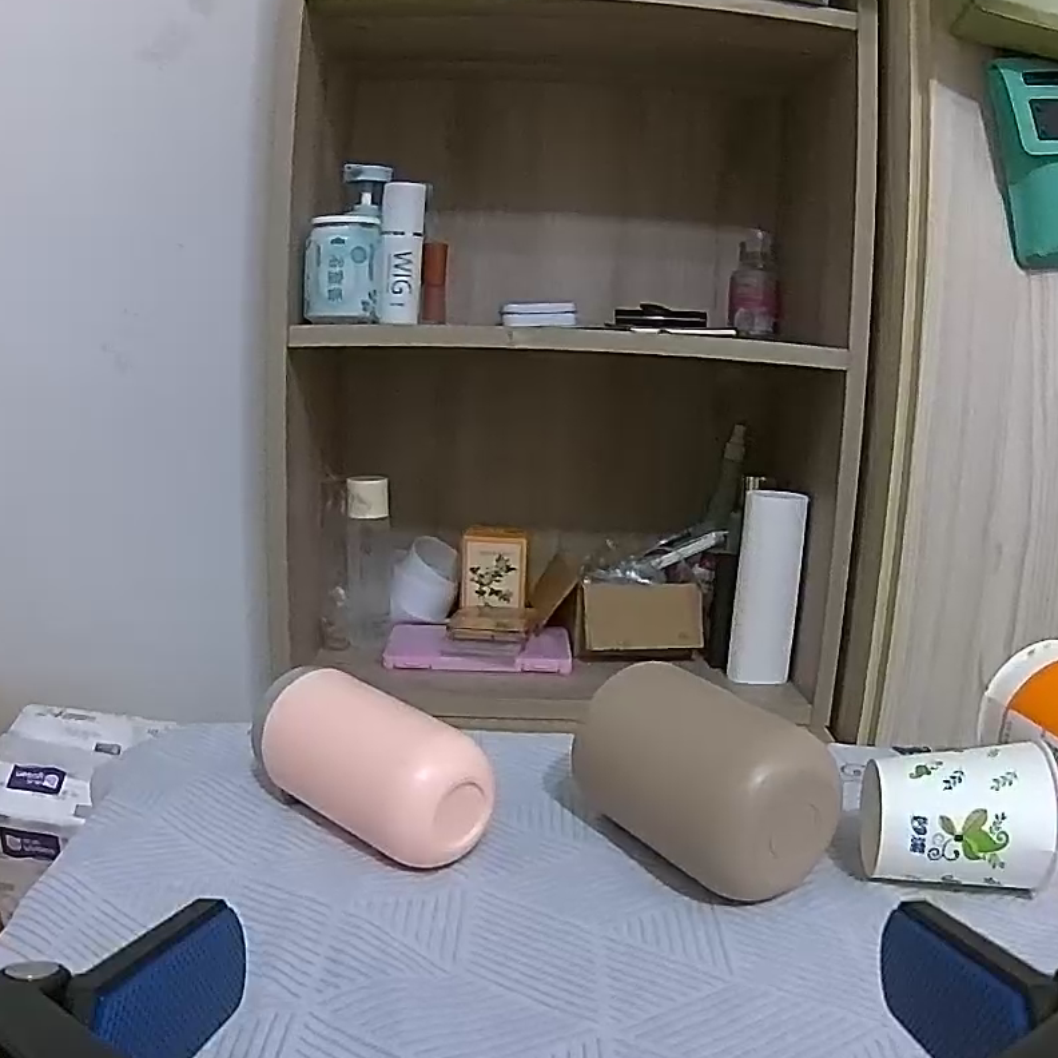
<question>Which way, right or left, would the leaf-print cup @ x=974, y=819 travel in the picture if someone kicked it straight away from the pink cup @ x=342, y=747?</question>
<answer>Right</answer>
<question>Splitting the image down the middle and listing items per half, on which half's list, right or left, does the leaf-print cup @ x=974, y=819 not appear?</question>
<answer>Left</answer>
